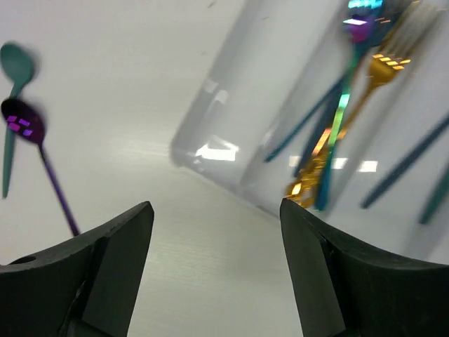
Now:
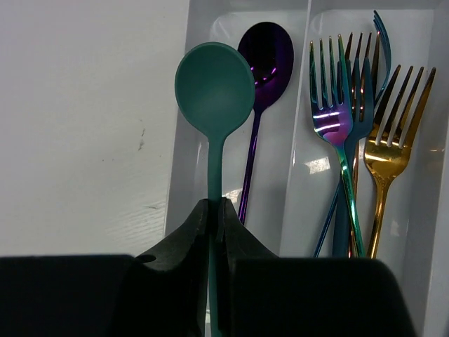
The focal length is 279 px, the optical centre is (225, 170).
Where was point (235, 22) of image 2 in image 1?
out of view
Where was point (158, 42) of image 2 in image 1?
out of view
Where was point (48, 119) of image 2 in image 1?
out of view
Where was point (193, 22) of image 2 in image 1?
out of view
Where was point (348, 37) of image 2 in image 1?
out of view
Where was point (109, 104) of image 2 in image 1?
out of view
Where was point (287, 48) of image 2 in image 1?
out of view
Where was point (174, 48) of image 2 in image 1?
out of view
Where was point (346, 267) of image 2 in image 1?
on the gripper
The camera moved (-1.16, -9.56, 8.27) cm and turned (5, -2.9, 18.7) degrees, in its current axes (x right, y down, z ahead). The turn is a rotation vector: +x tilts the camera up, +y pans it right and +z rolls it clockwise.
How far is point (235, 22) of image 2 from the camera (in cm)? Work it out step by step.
In image 1: out of view, so can't triangulate
Estimated depth ≈ 20.9 cm
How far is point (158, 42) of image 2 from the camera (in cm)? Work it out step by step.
In image 1: out of view, so can't triangulate
Estimated depth ≈ 22.9 cm
